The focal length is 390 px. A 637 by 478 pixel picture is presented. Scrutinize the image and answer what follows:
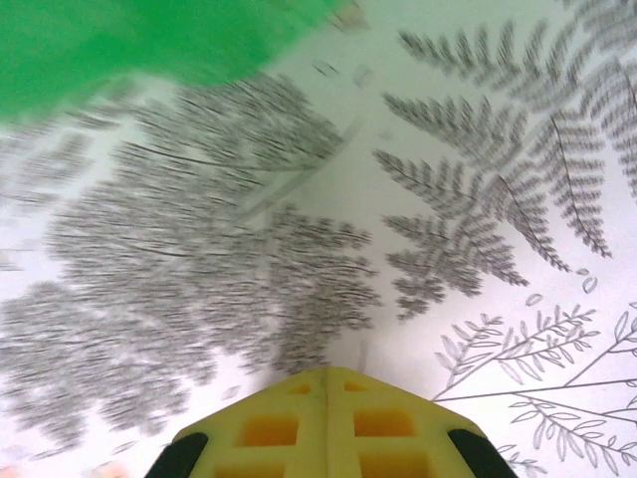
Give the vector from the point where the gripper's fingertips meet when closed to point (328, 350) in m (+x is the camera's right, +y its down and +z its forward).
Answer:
(0.001, 0.001, 0.034)

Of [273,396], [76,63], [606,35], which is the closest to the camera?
[273,396]

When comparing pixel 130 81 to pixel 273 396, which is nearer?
pixel 273 396

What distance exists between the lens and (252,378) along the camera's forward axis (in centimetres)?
13.1

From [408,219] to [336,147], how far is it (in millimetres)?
32

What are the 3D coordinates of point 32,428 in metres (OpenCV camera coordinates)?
(-0.106, 0.070, 0.141)

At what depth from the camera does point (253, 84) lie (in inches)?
5.04

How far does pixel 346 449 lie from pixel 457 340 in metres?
0.07

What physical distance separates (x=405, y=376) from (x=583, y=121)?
0.314ft

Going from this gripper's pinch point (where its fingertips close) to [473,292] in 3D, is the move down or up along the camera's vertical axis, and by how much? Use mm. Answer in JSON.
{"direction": "up", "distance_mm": 19}

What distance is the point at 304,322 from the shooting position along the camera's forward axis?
0.13 metres

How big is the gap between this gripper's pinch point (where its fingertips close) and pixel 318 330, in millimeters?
35

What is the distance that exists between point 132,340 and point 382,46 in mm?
130

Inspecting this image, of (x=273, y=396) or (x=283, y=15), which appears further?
(x=283, y=15)

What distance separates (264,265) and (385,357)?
0.05 metres

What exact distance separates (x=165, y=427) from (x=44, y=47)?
0.14 m

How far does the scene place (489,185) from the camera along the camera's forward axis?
0.394 feet

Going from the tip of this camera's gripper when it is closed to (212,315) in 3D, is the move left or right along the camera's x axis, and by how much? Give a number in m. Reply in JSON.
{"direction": "left", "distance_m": 0.038}

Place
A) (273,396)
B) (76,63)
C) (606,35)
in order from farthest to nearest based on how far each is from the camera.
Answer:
(76,63) > (606,35) > (273,396)

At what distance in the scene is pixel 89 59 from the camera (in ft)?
0.44

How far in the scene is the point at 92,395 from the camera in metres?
0.14

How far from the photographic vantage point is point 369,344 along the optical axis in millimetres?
126

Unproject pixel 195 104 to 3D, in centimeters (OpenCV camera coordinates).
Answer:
(-4.2, -4.5, 13.1)

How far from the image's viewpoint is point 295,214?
128 mm

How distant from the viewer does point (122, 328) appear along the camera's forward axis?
136 millimetres

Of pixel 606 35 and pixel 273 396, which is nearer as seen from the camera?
pixel 273 396

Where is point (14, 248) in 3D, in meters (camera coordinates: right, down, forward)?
(-0.112, 0.004, 0.140)
